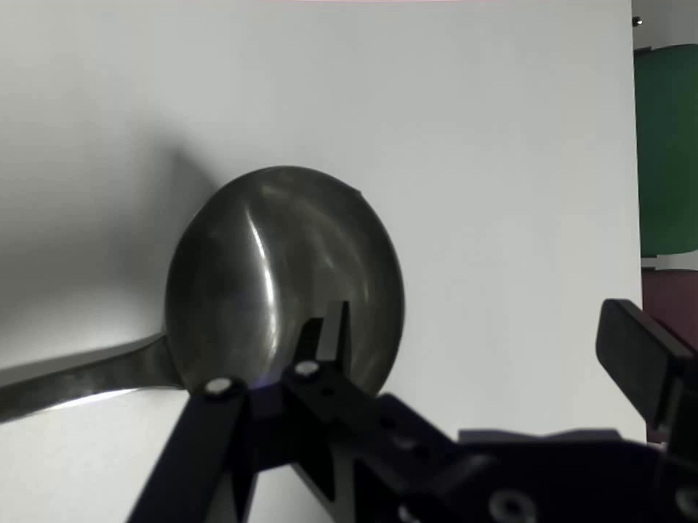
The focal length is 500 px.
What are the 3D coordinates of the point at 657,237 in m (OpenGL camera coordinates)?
(0.734, 0.058, -1.140)

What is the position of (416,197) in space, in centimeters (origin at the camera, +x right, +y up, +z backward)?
(4.1, 3.8, -29.5)

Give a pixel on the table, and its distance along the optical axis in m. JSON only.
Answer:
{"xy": [495, 160], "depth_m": 0.368}

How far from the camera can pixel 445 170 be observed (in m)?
0.318

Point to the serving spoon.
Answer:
[241, 294]

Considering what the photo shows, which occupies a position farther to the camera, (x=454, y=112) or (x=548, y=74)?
(x=548, y=74)

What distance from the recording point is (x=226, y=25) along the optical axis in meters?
0.199

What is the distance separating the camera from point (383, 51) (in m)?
0.270

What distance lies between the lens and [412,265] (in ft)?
0.961

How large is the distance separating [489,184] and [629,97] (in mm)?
435

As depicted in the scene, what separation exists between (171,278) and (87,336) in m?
0.031

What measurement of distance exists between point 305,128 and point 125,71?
3.17 inches

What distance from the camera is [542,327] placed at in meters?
0.441

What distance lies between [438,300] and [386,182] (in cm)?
8.8

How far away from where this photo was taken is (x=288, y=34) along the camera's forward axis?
0.222 metres

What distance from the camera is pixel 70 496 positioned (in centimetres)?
16.2

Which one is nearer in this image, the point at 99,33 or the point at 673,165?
the point at 99,33

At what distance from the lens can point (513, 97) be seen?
38.9 centimetres

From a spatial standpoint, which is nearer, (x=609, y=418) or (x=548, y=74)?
(x=548, y=74)
